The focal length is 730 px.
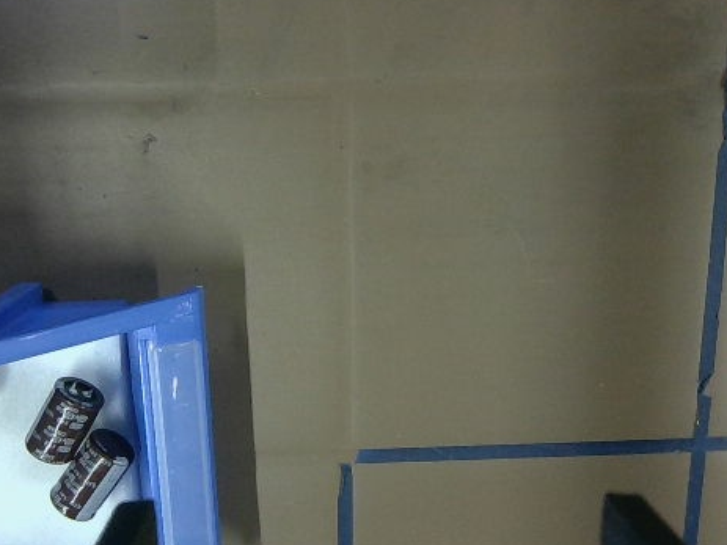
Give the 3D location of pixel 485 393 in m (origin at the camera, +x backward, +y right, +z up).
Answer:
(-0.480, 0.079, -0.078)

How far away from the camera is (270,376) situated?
0.465 m

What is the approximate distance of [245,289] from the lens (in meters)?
0.451

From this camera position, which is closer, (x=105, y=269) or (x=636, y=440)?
(x=105, y=269)

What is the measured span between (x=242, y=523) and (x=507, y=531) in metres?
0.180

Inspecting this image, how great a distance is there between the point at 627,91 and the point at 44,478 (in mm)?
429

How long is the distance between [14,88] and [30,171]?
49 mm

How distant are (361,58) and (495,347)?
0.200 metres

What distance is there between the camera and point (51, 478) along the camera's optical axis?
44.6cm

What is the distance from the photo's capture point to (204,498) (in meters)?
0.419

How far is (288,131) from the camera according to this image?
0.431 m

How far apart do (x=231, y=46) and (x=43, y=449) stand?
0.861 feet

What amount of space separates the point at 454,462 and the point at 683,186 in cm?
22.8

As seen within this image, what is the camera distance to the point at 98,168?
1.402 ft

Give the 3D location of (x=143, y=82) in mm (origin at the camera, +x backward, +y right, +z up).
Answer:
(-418, -129, 112)

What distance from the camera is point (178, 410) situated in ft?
1.343

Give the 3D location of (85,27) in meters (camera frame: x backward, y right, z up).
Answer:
(-0.409, -0.161, 0.142)

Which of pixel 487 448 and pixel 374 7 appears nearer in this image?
pixel 374 7

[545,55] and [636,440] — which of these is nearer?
[545,55]

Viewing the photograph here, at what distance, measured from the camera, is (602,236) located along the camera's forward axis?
46.2 centimetres

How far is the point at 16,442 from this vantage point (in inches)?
17.31
